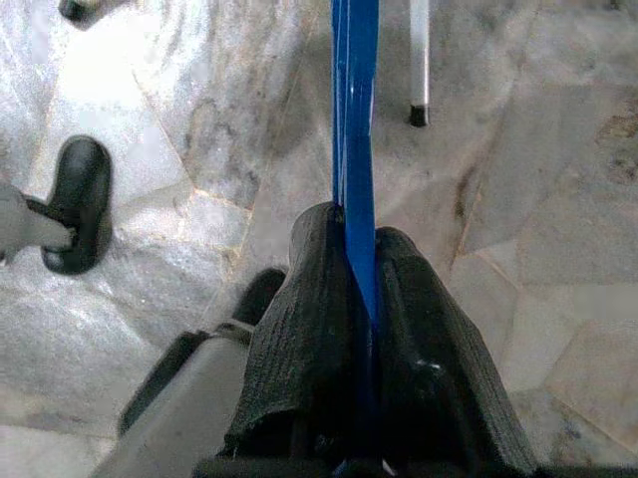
How much is the distance from point <478, 82> to point <174, 311>? (Unit: centimeters) Roughly is fine. Answer: 59 centimeters
How much is the distance from point <613, 387> to point <457, 312>? (Unit: centimeters) Roughly is fine. Answer: 83 centimeters
How much is the distance from point <9, 361> to point <542, 98>? (Unit: centimeters) Roughly is fine. Answer: 93 centimeters
Work out how far point <9, 361> is from the camera's viewpoint. (Unit: centimeters) Roughly is fine. Answer: 62 centimeters
Tell me the distance from the camera to point <613, 387>. (Unit: centimeters) Roughly is fine. Answer: 69 centimeters
